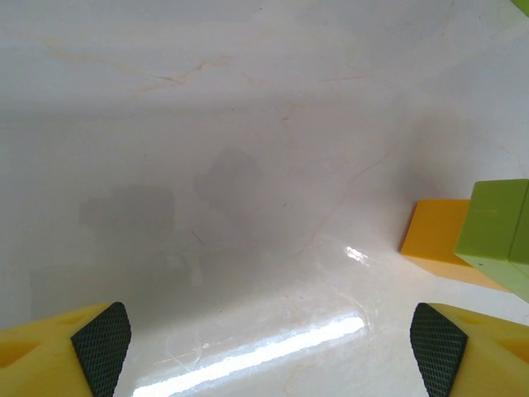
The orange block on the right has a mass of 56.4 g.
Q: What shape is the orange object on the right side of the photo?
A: Blocky, like a box
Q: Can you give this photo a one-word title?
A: Blocks
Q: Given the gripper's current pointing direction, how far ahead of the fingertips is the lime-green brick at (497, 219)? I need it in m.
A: 0.029
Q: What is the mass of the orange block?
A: The orange block has a mass of 56.4 g.
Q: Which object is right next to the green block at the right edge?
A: An orange block
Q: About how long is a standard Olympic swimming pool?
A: 50 metres
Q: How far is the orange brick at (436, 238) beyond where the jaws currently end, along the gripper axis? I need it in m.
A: 0.057
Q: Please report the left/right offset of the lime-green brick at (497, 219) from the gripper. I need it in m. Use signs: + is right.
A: 0.079
